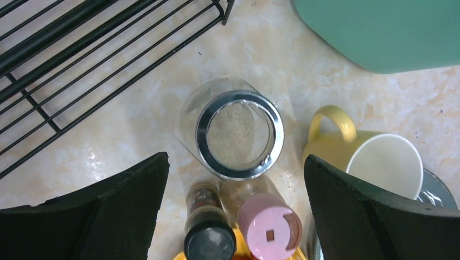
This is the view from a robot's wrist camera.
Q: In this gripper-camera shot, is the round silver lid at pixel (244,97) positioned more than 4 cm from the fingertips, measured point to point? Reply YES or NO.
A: YES
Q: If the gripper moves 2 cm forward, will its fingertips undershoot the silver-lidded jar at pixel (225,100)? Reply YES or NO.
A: YES
